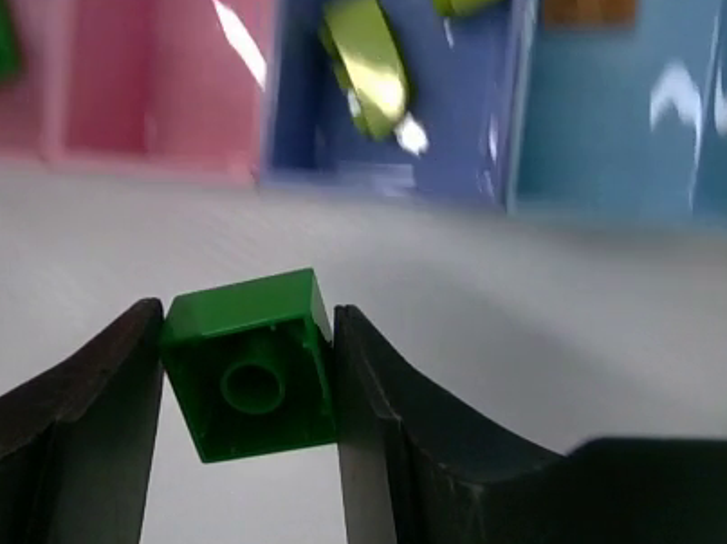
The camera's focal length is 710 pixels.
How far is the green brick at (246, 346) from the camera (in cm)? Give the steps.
True size ≈ 3.6 cm
Opposite edges: (234, 285), (268, 453)
Size in pixels = sqrt((268 - 234)^2 + (453 - 285)^2) = 171 px
Depth = focal length * true size / size in pixels = 710 * 3.6 / 171 = 14.9 cm
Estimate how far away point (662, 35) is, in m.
0.250
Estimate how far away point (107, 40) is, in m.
0.268
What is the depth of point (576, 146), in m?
0.261
